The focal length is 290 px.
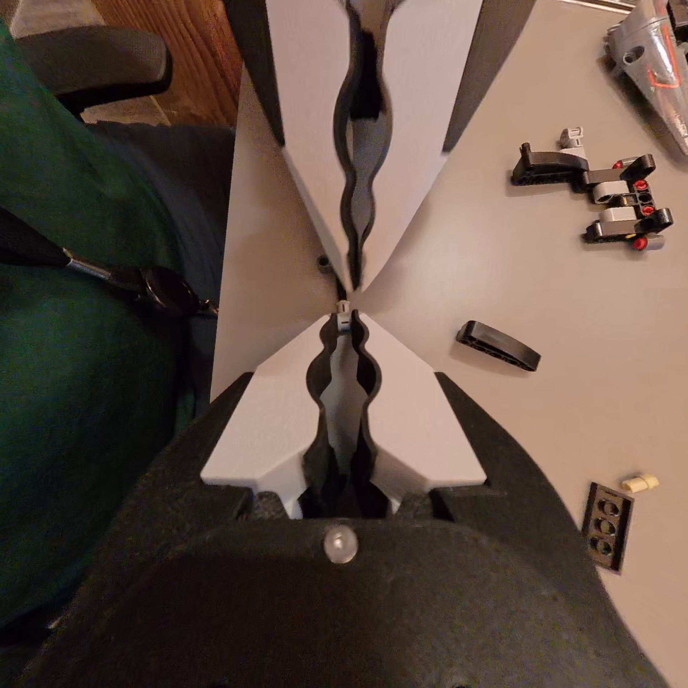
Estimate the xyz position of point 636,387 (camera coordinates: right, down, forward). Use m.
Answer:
(0.141, 0.021, 0.140)

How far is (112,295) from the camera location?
0.454 feet

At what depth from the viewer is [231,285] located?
0.166m

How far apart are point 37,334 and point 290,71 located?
0.132m

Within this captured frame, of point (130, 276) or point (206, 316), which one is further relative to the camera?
point (206, 316)

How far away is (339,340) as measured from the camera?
0.154 meters

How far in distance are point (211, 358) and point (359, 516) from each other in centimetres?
15.4

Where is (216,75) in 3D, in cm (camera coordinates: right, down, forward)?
(-22.0, -46.3, 49.8)

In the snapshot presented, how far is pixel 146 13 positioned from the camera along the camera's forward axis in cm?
42.1

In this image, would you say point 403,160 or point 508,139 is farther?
point 508,139

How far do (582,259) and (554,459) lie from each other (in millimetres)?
107

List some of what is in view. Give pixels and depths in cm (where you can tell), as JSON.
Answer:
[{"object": "curved black plastic beam", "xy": [498, 345], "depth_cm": 13.5}, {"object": "dark green garment", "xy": [74, 335], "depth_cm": 12.1}, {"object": "flat black studded plate", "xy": [606, 525], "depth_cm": 12.6}, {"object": "black armrest", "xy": [111, 63], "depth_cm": 29.5}, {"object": "small light-grey plastic connector pin", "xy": [343, 315]}, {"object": "smooth beige tabletop", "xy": [483, 282], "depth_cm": 15.7}]

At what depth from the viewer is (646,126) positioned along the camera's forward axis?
0.567 ft

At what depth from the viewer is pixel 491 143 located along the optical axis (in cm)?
17.7

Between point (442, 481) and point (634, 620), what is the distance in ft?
0.458

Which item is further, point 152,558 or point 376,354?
point 376,354

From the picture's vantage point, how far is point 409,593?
0.144 feet

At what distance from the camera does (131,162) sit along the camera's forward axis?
9.65 inches
